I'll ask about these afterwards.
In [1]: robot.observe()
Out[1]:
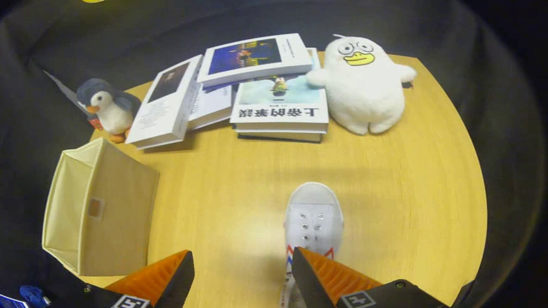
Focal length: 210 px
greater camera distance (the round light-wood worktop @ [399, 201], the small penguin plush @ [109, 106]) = the small penguin plush
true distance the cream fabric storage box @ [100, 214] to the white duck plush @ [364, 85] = 0.49 m
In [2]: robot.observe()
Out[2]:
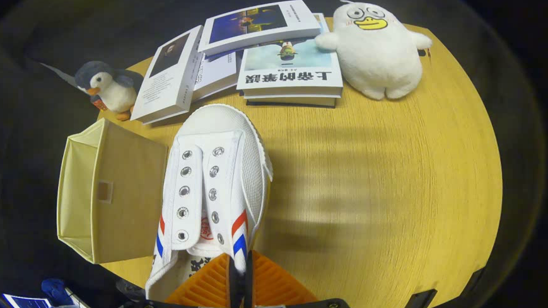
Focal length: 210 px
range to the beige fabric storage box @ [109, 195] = 0.24 m
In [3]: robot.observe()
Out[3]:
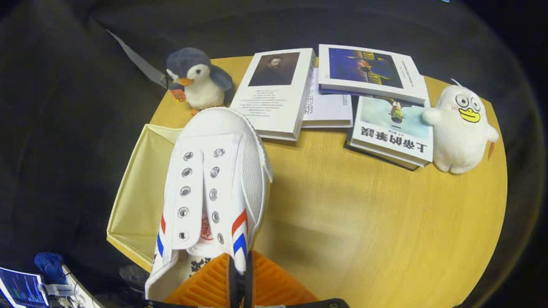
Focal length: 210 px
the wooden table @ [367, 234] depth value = 0.35 m
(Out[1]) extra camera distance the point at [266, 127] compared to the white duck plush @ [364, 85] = 0.06 m
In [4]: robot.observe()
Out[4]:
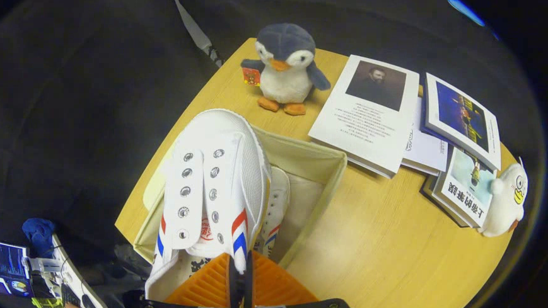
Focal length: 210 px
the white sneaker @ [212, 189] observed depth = 0.13 m
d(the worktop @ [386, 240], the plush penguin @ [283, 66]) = 0.41 m
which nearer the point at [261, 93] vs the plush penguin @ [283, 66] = the plush penguin @ [283, 66]
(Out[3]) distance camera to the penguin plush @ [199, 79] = 0.42 m
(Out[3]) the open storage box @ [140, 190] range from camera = 0.36 m
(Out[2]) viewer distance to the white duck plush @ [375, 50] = 0.24 m
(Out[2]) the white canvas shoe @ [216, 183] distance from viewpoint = 0.13 m
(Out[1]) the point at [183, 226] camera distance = 0.35 m
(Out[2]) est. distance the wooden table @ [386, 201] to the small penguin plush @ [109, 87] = 0.66 m
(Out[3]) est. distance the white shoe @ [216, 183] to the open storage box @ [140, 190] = 0.33 m
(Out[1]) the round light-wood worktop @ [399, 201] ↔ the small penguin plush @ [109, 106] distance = 0.69 m
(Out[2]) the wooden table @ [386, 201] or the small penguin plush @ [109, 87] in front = the wooden table
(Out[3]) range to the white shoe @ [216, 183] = 0.13 m
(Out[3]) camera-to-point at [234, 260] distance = 0.11 m
